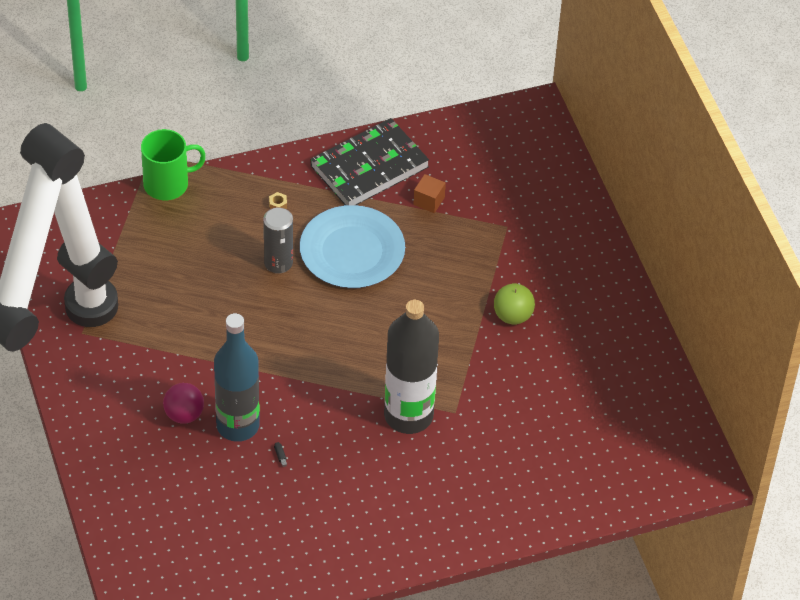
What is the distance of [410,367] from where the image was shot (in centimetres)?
467.8

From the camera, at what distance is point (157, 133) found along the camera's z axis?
5110 millimetres

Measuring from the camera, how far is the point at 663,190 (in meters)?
4.87

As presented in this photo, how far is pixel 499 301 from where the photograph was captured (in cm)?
495.1

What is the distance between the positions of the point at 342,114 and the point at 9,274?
180.4 cm

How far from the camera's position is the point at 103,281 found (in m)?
4.88

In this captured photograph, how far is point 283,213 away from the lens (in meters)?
4.96

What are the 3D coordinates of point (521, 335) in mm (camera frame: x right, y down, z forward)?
(220, 64, 4975)

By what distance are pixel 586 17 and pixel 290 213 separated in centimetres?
66.1

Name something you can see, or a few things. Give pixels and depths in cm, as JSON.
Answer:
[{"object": "cube", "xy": [429, 193], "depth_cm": 511.5}, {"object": "mug", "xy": [167, 164], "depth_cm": 506.2}]

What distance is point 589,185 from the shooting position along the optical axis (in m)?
5.20

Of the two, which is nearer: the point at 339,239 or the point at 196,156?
the point at 339,239

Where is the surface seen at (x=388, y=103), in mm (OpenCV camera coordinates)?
(-26, -448, 6267)

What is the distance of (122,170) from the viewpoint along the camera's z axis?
6.12m

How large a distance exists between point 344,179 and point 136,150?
43.99 inches

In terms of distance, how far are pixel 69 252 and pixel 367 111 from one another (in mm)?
1558

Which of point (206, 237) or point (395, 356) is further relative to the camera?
point (206, 237)

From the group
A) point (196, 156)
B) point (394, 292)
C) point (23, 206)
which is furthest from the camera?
point (196, 156)
